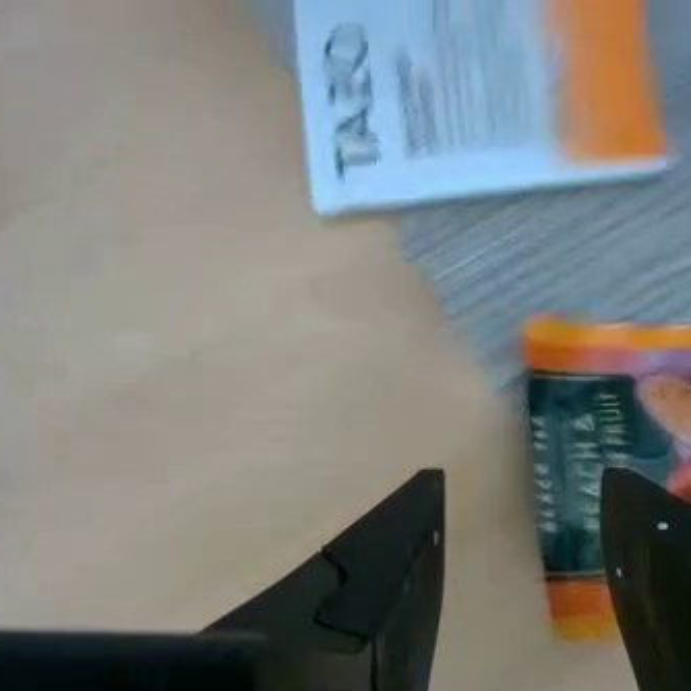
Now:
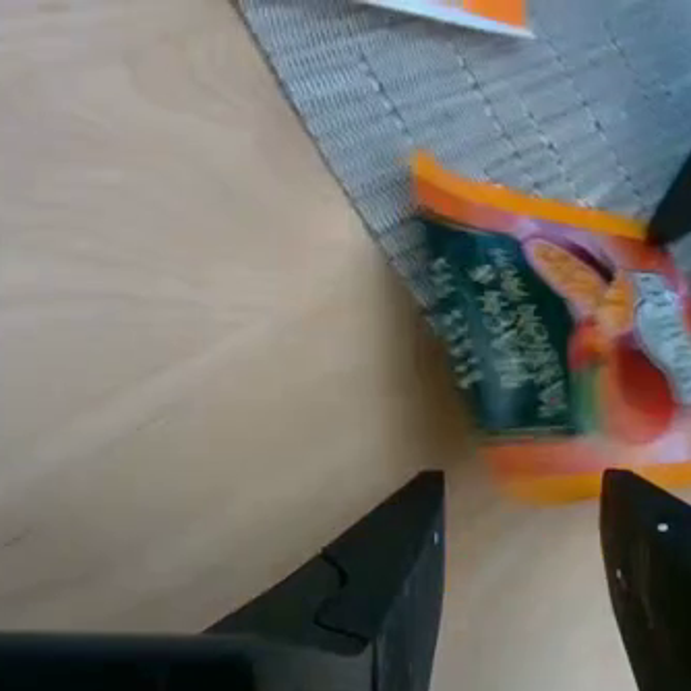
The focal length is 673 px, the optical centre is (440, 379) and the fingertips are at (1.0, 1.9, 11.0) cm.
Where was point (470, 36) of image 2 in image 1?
[596, 186]
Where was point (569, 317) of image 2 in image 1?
[674, 456]
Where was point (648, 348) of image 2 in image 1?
out of view
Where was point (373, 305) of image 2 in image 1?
[489, 457]
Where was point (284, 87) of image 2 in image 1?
[426, 281]
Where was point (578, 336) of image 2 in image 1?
[679, 476]
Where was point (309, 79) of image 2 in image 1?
[447, 268]
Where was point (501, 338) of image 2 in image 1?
[594, 482]
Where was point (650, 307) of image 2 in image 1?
out of view
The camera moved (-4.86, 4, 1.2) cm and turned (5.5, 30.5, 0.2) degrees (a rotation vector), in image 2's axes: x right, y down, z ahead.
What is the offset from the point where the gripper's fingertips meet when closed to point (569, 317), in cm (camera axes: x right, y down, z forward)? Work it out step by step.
In image 1: (674, 456)
Lens distortion: small
Without the rotation = (674, 456) rotated by (-5.5, -30.5, -0.2) degrees = (306, 520)
Disparity in x = 306 − 569 = -263 px
Pixels from centre = 306 − 440 = -134 px
Depth = (focal length × move right − pixels from centre × move ahead) ÷ disparity = (673 × (-4.86) − (-134) × 1.2) ÷ (-263) = (-3270.78 − (-160.8)) ÷ (-263) = -3109.98 ÷ (-263) = 11.8 cm
Right of the camera = (x − centre x) × depth ÷ focal length = (569 − 440) × 11.8 ÷ 673 = 2.3 cm
Down from the camera = (y − centre y) × depth ÷ focal length = (317 − 379) × 11.8 ÷ 673 = -1.1 cm
From the fingertips = (right, down, depth) − fingertips = (2.3, -1.1, 11.8) − (1.0, 1.9, 11.0) = (1.3, -3.0, 0.8) cm
Between the fingers? no
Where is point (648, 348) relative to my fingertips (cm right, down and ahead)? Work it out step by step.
In image 1: out of view, so can't triangulate
Depth by eye ≈ 12.8 cm
Right of the camera = (x − centre x) × depth ÷ focal length = (648 − 440) × 12.8 ÷ 673 = 4.0 cm
Down from the camera = (y − centre y) × depth ÷ focal length = (348 − 379) × 12.8 ÷ 673 = -0.6 cm
From the fingertips = (right, down, depth) − fingertips = (4.0, -0.6, 12.8) − (1.0, 1.9, 11.0) = (3.0, -2.5, 1.8) cm
Between the fingers? no
